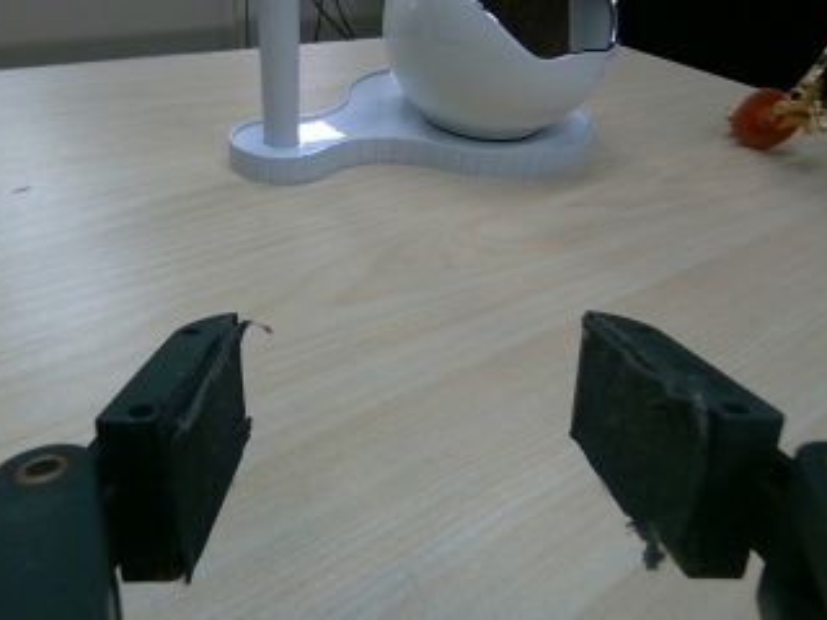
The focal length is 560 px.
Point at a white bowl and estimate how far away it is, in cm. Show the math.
Position in the image: (489, 91)
Endpoints: (391, 69), (603, 69)
Size in pixels = 603 - 391 = 212 px
Real size ~ 11.8 cm
Distance from the camera = focal length * real size / size in pixels = 560 * 11.8 / 212 = 31.2 cm
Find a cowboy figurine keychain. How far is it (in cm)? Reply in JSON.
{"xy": [776, 112], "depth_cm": 38.5}
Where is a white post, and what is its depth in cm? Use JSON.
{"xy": [277, 29], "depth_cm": 27.4}
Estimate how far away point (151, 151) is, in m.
0.322
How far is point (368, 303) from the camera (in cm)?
22.9
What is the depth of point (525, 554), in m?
0.150
